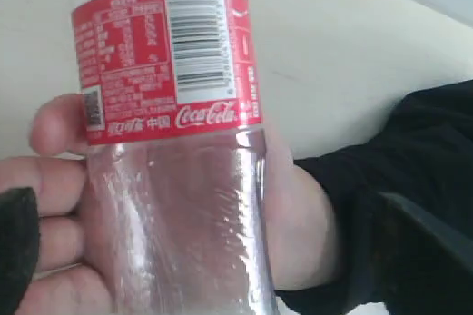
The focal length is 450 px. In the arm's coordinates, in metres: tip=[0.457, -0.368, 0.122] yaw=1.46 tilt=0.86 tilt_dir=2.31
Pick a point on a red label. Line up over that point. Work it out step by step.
Red label: pixel (165, 51)
Spot straight below the gripper: (200, 223)
Error right in the image ≈ -0.016 m
Error up in the image ≈ 0.045 m
Image right, in the arm's axes = (cos(yaw), sin(yaw)) = (cos(1.46), sin(1.46)) = (0.111, 0.994)
Image up, in the arm's axes = (-sin(yaw), cos(yaw)) = (-0.994, 0.111)
Move = error right × image right + error up × image up = -0.016 × (0.111, 0.994) + 0.045 × (-0.994, 0.111) = (-0.047, -0.011) m
Target = tip + move = (0.457, -0.368) + (-0.047, -0.011) = (0.410, -0.379) m
Distance to move = √((-0.047)² + (-0.011)²) = 0.048 m
Already lined up (within 0.02 m)? 0.048 ≥ 0.02, so no
